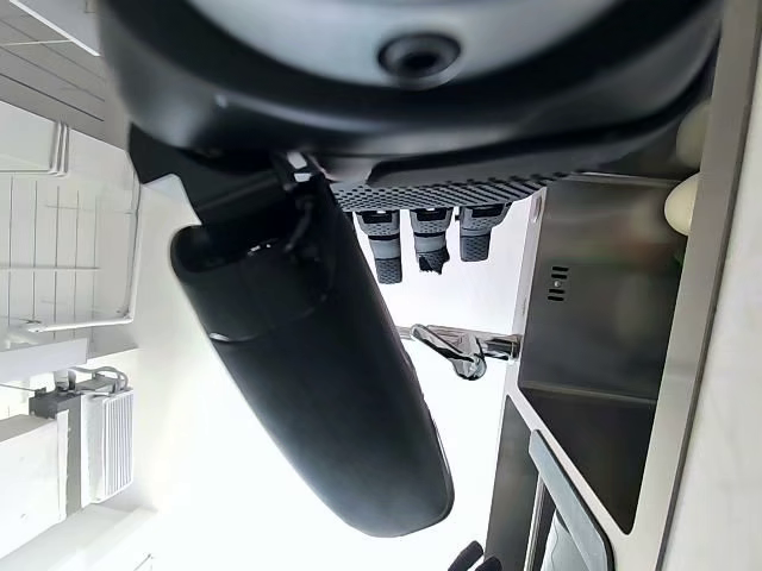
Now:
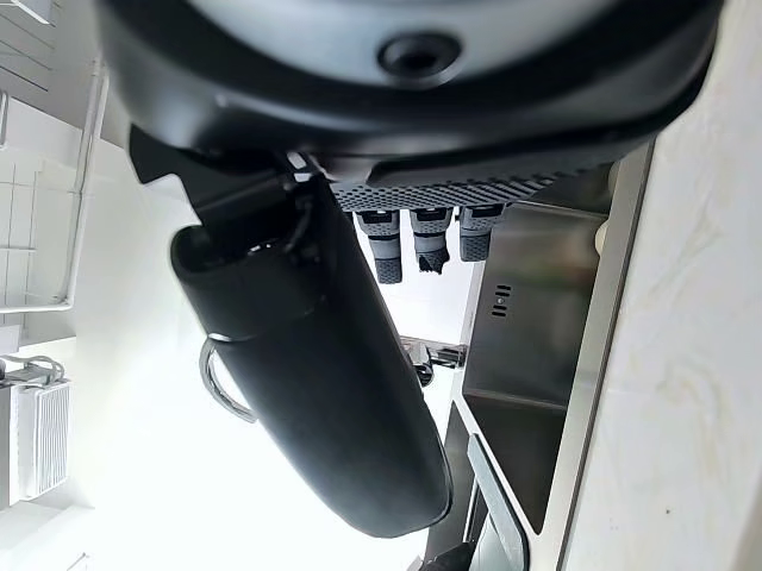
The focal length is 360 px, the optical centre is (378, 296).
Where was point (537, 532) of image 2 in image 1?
[626, 531]
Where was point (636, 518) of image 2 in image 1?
out of view
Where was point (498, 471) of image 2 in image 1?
[569, 469]
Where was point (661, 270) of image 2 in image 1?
out of view
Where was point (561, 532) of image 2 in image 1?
[660, 531]
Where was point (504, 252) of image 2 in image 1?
[556, 231]
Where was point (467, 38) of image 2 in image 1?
on the gripper
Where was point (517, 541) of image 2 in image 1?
[597, 544]
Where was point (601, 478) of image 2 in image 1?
[713, 465]
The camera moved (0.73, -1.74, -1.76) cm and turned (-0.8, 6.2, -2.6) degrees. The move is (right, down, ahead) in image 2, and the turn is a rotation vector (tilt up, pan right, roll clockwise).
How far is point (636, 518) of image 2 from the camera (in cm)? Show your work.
Match in image 1: out of view, so can't triangulate
Depth by eye ≈ 15.4 cm
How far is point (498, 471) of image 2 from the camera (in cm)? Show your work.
Match in image 1: (569, 469)
Lens distortion: small
Corrected for the turn = (569, 469) rotated by (0.8, -6.2, 2.6) degrees = (513, 462)
Shift in x = 513 - 498 = 15 px
Pixels from centre = 513 - 378 = 135 px
Depth = (focal length * move right - pixels from centre * move ahead) / shift = (360 * 0.73 - 135 * (-1.76)) / 15 = (262.8 - (-237.6)) / 15 = 500.4 / 15 = 33.4 cm
